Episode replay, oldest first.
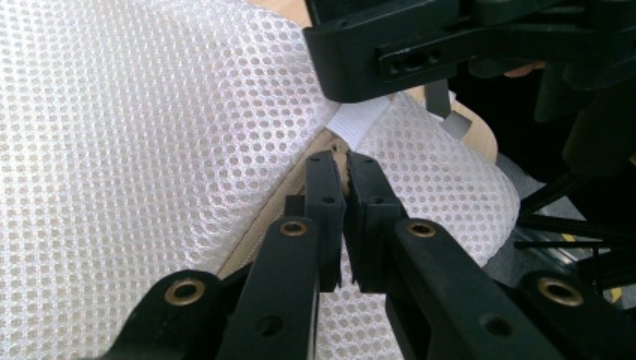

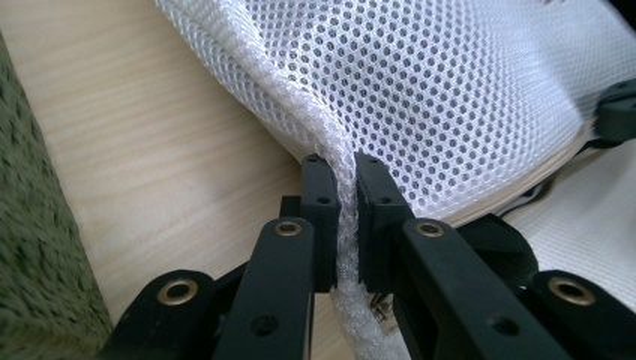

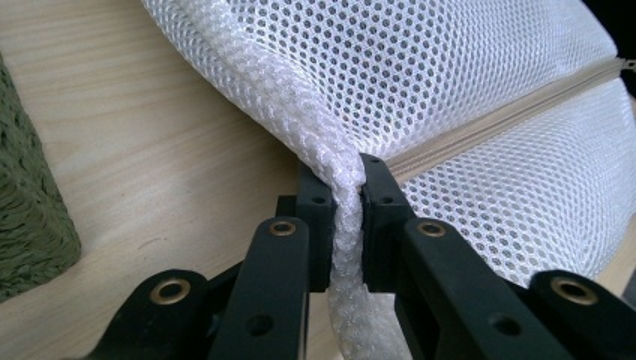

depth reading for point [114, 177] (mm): 150
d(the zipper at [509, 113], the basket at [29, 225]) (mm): 226
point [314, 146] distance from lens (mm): 97
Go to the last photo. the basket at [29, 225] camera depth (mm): 90
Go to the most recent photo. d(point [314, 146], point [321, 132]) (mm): 5
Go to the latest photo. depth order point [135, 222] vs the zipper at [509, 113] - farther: zipper at [509, 113]
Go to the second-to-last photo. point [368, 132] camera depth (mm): 134
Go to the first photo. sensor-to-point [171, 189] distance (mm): 136
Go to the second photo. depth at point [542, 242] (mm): 203
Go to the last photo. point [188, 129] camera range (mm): 173
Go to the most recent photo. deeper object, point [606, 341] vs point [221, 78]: point [221, 78]
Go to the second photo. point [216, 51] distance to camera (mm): 144
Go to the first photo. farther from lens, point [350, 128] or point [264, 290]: point [350, 128]
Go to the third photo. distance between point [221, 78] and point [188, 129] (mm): 61
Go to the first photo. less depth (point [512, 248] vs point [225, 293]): point [225, 293]
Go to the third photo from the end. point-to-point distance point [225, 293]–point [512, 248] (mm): 1274
